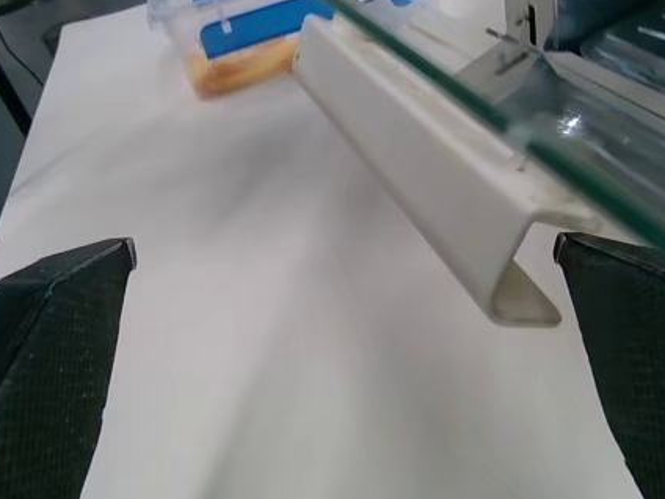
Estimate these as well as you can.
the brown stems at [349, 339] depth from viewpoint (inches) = no brown stems in view
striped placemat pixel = no striped placemat in this image
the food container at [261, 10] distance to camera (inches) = 15
